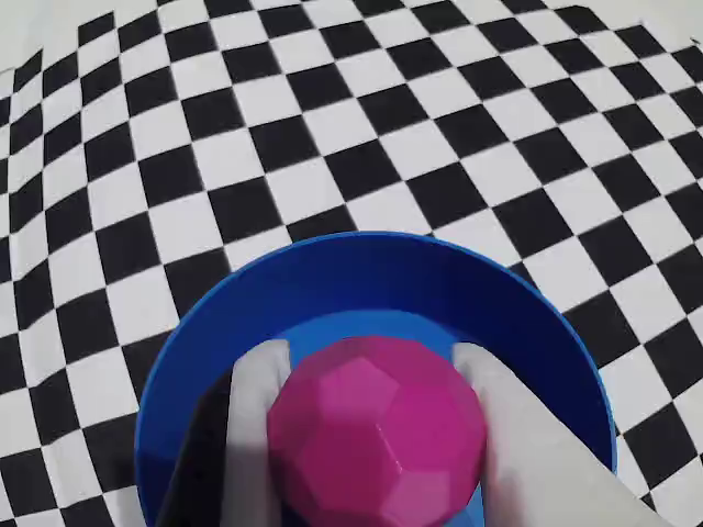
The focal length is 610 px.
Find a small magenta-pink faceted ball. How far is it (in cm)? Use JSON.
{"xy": [377, 425], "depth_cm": 7.5}
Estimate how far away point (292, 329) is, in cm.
16.5
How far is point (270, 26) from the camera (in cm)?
22.2
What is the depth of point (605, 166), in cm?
19.4
